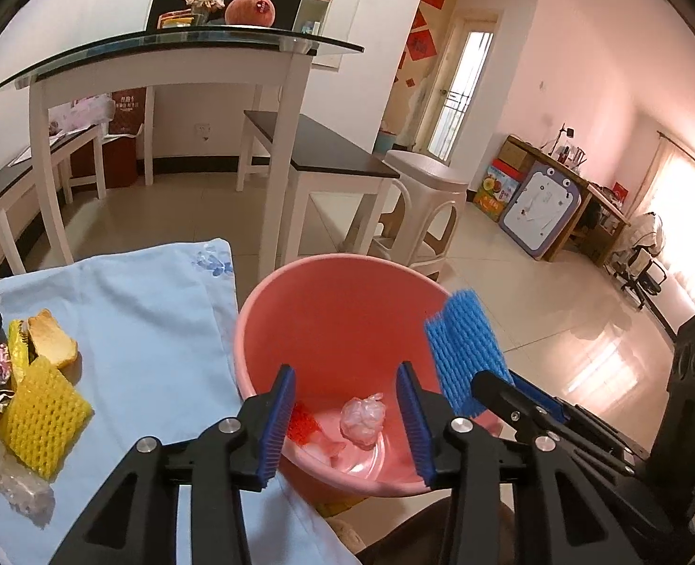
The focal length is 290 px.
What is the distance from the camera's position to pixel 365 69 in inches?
56.49

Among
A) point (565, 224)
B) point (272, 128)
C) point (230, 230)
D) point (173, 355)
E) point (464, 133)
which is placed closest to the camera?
point (173, 355)

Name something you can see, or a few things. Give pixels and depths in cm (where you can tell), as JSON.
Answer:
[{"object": "orange peel", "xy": [54, 343]}, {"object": "yellow foam net", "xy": [43, 419]}, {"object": "white glass-topped table", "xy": [288, 126]}, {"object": "light-blue cloth", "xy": [146, 324], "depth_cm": 19.9}, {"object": "clear plastic wad", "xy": [364, 417]}, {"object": "pink bucket", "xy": [250, 324], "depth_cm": 19.9}]

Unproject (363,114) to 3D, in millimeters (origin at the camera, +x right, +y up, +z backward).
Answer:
(105, 1091, -1657)

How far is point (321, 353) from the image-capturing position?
0.324 metres

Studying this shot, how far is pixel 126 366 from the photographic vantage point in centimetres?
16.8

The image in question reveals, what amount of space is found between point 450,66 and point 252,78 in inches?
122.72

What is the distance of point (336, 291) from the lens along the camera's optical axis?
0.948 ft

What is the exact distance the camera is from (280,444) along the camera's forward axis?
8.7 centimetres

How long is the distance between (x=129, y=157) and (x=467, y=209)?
2451 mm

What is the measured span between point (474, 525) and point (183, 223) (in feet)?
4.501

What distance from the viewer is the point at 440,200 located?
91.9 cm

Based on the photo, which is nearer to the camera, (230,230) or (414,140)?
(230,230)

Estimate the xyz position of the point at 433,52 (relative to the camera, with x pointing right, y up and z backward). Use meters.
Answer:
(0.950, 2.568, -2.368)

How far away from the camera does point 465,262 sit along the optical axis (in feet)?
4.933

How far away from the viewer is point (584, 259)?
260.5 cm

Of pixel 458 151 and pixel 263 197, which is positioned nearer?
pixel 263 197

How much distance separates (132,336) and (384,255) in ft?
2.998
